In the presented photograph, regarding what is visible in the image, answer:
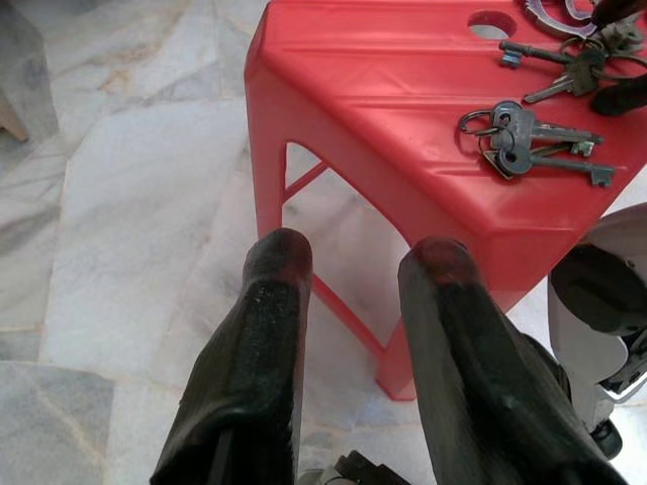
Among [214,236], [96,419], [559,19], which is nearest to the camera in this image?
[559,19]

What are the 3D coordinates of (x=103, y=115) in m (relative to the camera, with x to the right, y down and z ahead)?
(-0.456, -0.264, 0.820)

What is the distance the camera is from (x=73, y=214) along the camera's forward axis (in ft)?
2.409

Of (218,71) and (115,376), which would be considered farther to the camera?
(218,71)

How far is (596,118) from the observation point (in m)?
0.242

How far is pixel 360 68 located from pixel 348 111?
0.036m

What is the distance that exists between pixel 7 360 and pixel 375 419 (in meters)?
0.567

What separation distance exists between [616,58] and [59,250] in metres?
0.799

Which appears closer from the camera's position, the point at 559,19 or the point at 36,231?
the point at 559,19

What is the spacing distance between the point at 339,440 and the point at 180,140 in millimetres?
609

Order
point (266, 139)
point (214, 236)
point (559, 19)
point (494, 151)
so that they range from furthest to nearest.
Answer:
point (214, 236)
point (266, 139)
point (559, 19)
point (494, 151)

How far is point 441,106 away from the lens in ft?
0.815

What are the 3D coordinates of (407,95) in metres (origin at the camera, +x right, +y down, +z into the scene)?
(0.049, -0.093, 0.253)

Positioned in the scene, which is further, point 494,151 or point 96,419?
point 96,419

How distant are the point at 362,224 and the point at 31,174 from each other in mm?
636

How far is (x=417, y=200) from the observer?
0.794 feet

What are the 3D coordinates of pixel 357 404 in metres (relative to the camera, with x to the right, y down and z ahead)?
(0.042, 0.232, 0.596)

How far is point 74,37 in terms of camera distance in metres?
0.892

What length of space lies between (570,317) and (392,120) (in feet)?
0.927

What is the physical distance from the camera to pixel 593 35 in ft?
0.870

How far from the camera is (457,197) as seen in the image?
224mm

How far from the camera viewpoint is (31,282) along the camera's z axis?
678 mm

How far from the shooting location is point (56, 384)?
1.998 ft
